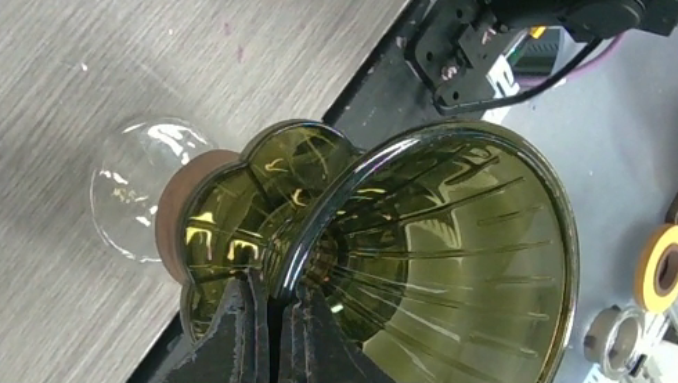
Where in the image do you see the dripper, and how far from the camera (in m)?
[443,257], 0.193 m

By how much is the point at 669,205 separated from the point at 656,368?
205 millimetres

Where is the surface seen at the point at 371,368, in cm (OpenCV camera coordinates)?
(0.5, 2.6, 8.6)

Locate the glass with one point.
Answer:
(139, 181)

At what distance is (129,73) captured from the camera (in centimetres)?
30.2

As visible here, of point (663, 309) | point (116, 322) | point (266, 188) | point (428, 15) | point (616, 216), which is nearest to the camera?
point (266, 188)

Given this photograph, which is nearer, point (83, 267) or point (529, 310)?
point (529, 310)

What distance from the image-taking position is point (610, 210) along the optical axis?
25.00 inches

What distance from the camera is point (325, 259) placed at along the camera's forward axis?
0.200 metres

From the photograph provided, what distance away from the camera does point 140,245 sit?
32.2 centimetres

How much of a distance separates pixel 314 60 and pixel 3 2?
6.98 inches

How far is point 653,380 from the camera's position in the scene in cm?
74.1

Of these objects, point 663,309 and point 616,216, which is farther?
point 663,309

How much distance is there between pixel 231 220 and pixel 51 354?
198 mm

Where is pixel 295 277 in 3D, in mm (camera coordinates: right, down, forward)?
(-10, 18, 126)

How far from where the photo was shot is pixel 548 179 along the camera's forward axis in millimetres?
173

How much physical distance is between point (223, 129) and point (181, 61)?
45mm

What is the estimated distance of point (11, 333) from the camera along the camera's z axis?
0.286m

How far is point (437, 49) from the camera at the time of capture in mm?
426
